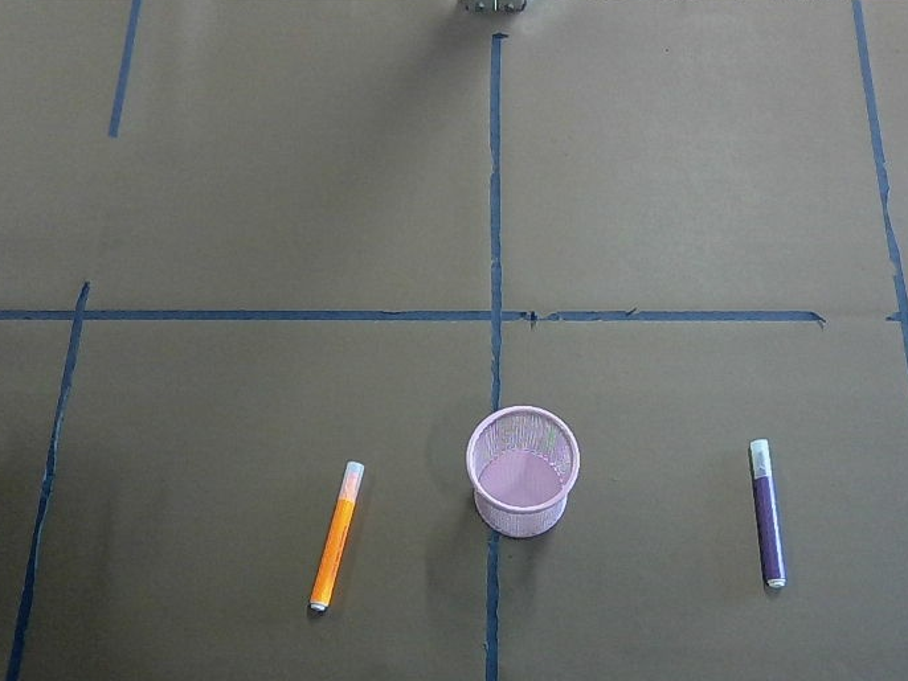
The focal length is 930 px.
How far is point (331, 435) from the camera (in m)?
0.860
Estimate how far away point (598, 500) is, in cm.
83.3
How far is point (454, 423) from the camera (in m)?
0.861
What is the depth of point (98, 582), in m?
0.801
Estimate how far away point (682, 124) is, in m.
0.980
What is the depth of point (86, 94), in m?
0.986
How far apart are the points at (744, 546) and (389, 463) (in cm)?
32.8
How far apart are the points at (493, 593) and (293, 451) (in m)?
0.227
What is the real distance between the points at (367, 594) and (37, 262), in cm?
47.8
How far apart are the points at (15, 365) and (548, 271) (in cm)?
51.9
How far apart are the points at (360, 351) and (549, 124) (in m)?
0.325
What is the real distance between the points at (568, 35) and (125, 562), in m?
0.716
